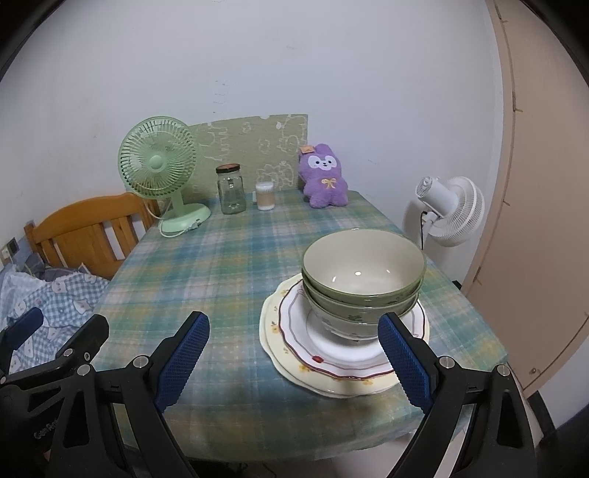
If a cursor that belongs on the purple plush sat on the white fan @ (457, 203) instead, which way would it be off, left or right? right
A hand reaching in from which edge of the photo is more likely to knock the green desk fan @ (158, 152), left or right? left
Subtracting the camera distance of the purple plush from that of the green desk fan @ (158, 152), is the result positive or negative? negative
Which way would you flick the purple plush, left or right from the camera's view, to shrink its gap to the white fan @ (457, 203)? right
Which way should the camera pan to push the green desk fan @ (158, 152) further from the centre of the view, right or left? right
